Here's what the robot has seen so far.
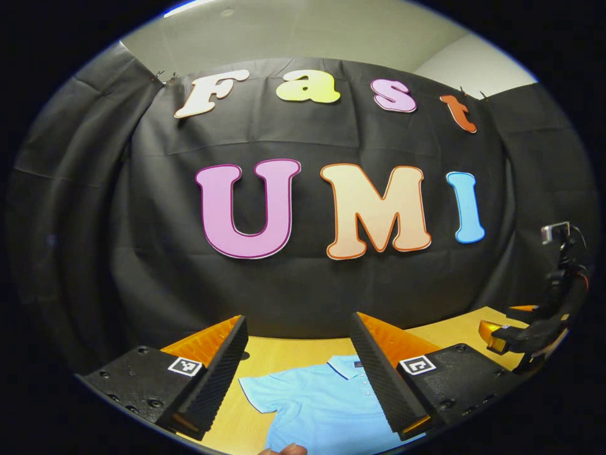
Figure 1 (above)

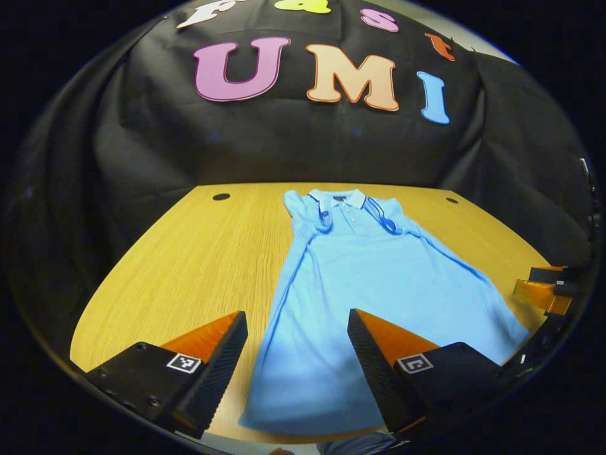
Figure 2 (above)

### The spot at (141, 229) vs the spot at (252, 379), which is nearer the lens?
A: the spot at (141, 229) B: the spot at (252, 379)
B

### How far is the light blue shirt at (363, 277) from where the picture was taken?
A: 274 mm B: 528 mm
A

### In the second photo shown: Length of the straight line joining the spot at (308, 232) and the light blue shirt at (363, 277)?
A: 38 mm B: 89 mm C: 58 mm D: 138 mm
D

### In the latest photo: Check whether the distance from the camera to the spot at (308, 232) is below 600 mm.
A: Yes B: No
A

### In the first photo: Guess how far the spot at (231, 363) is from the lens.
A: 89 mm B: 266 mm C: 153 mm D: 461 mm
A

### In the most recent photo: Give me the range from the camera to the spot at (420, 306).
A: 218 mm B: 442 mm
A

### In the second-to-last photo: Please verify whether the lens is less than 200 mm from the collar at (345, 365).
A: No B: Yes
A

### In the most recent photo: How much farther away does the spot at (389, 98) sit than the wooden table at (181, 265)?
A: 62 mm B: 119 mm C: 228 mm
C

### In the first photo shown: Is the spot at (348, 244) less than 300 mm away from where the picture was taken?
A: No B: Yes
A

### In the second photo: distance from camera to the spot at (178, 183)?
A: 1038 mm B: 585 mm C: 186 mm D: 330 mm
B

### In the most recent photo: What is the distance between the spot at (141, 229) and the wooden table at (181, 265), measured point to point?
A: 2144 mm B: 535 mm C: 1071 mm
B

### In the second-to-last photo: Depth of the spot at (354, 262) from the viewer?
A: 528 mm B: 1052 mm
A

